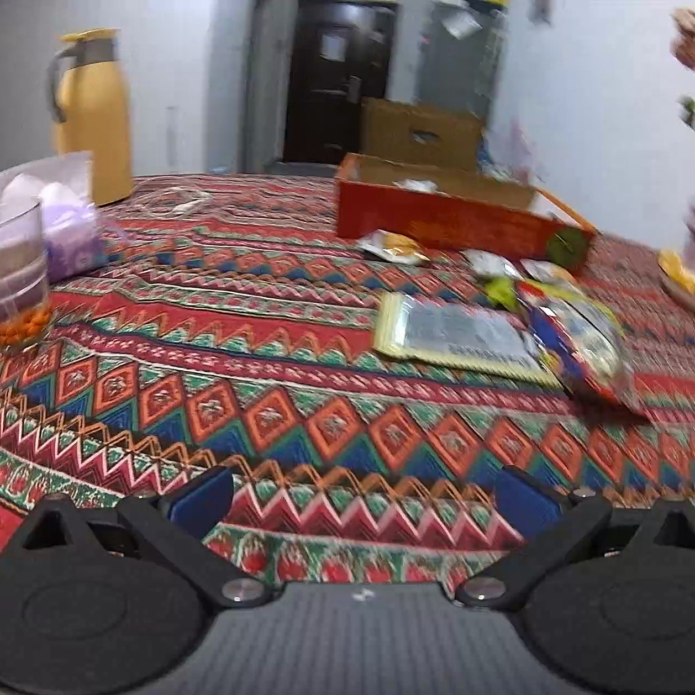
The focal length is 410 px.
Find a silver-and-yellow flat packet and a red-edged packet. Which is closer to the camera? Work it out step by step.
Silver-and-yellow flat packet: pixel (457, 337), depth ≈ 30.7 cm
Red-edged packet: pixel (579, 343), depth ≈ 27.0 cm
Depths: 27.0 < 30.7
Answer: red-edged packet
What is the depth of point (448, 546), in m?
0.179
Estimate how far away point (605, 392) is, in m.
0.241
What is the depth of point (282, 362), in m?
0.275
